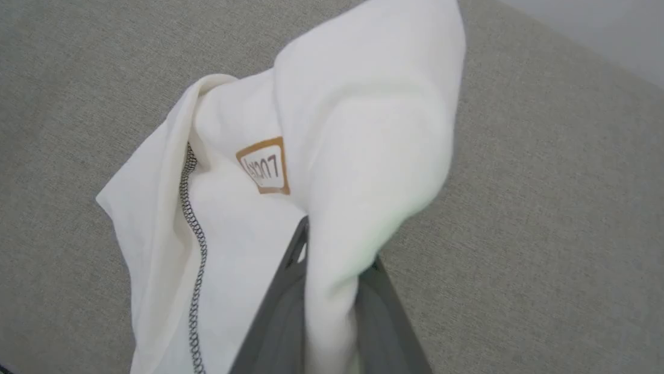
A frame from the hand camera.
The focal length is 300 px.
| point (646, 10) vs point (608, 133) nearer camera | Point (608, 133). |
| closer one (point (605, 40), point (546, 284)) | Point (546, 284). |
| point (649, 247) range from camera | 22.4 cm. |
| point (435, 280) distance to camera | 19.6 cm. |
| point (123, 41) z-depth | 22.1 cm. |
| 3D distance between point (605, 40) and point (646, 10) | 5.5 cm. |
